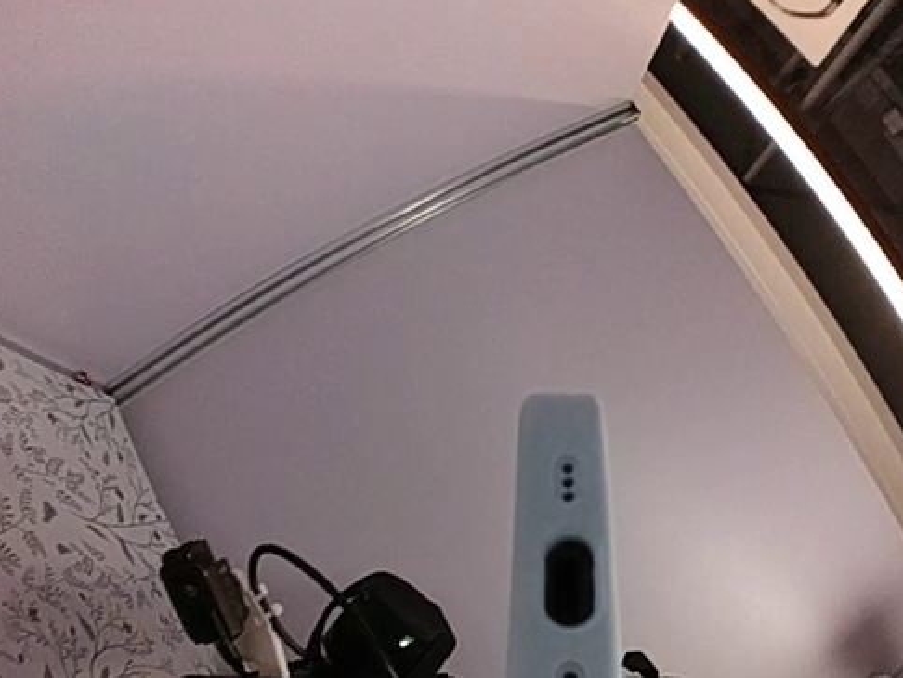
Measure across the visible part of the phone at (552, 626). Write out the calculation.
Actual span ≈ 1.2 cm
Edge pixels: (509, 624), (617, 630)
Span in pixels = √((617 − 509)² + (630 − 624)²) = 108 px
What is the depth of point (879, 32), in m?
1.709
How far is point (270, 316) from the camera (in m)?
0.858
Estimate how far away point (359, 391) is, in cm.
85.4
